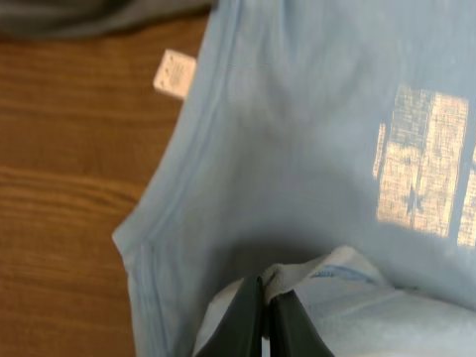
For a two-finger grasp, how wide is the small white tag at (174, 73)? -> 2.4 cm
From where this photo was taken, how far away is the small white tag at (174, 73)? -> 21.3 cm
